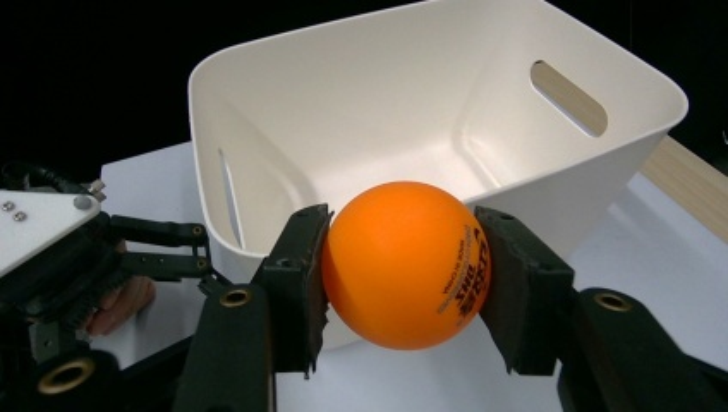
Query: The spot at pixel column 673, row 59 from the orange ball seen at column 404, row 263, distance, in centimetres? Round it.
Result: 130
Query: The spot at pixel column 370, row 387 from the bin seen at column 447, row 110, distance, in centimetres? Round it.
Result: 26
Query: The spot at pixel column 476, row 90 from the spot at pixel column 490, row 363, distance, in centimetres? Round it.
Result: 24
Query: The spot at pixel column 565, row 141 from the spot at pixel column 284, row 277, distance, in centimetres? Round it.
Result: 29
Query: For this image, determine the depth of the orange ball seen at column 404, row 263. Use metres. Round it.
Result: 0.07
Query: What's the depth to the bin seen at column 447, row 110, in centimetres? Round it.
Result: 37
